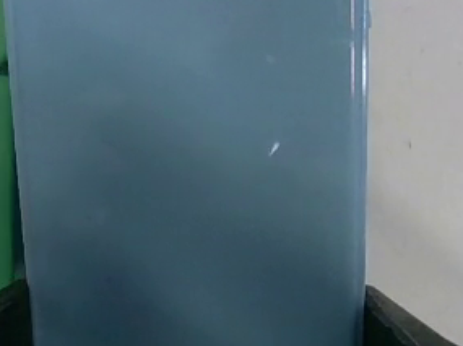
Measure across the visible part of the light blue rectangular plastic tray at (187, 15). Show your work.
Physical span ~ 6.6 cm
Opposite edges: (28, 259), (362, 239)
Apparent span = sqrt((362 - 28)**2 + (259 - 239)**2) = 335 px
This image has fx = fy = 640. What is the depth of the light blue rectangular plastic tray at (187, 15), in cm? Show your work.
Depth = focal length * physical span / apparent span = 640 * 6.6 / 335 = 12.6 cm
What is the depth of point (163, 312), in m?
0.126
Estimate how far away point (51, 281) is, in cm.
12.7
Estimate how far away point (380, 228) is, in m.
0.244
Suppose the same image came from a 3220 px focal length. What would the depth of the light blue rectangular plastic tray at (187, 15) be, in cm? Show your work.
Depth = focal length * physical span / apparent span = 3220 * 6.6 / 335 = 63.4 cm
